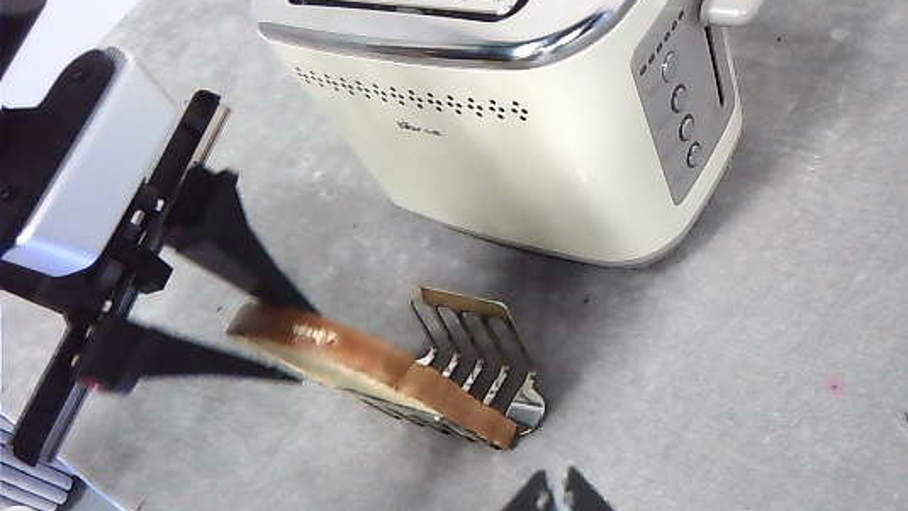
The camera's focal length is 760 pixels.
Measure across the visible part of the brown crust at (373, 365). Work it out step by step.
True span ≈ 15.7 cm
Endpoints: (240, 311), (514, 423)
Span in pixels = √((514 - 240)² + (423 - 311)²) = 296 px
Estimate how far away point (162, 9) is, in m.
0.887
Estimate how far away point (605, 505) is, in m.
0.114
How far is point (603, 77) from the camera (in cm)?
34.8
